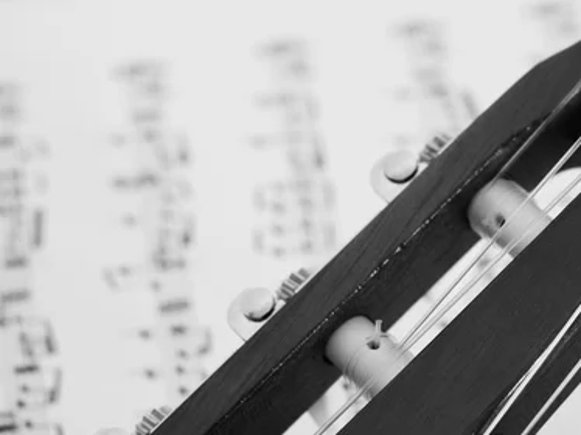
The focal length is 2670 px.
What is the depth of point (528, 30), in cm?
66.3
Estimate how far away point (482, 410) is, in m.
0.459
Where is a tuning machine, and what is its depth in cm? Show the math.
Pixel: (263, 303)
Opposite edges: (230, 327), (309, 271)
Size in the image = sqrt((309 - 230)**2 + (327 - 271)**2) = 97 px
Real size ~ 1.7 cm
Depth = focal length * real size / size in the image = 2670 * 1.7 / 97 = 46.8 cm
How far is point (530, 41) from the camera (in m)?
0.661
